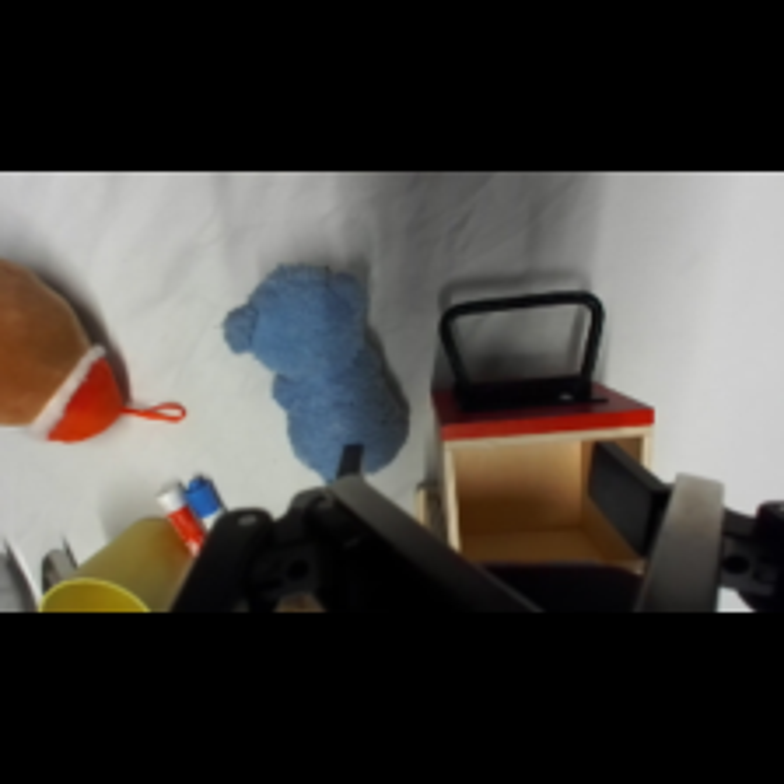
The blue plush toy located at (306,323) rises 3.0 inches from the table.
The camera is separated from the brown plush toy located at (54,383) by 10.2 inches.
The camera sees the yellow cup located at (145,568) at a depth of 11.9 inches.
